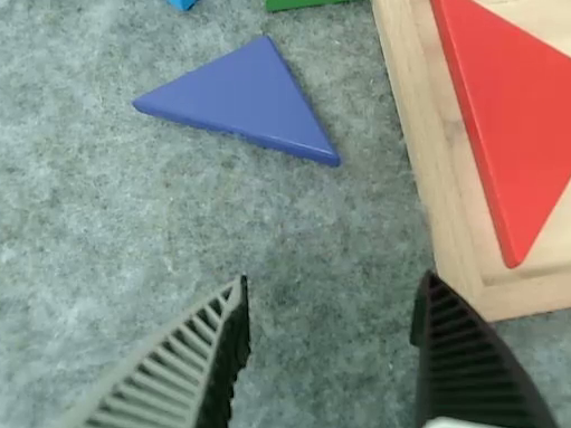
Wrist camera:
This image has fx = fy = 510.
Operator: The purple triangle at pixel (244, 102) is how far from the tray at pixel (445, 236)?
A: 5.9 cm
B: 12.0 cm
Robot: A
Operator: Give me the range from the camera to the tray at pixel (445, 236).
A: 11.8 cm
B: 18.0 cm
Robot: A
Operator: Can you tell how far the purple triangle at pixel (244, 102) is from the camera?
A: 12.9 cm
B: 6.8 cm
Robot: A
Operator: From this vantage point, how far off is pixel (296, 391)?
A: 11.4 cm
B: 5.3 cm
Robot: A
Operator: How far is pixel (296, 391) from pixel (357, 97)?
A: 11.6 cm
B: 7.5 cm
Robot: B
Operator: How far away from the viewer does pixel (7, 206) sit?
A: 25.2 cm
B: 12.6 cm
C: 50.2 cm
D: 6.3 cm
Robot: B
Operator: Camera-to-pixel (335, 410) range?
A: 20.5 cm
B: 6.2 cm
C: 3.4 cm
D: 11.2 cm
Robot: D
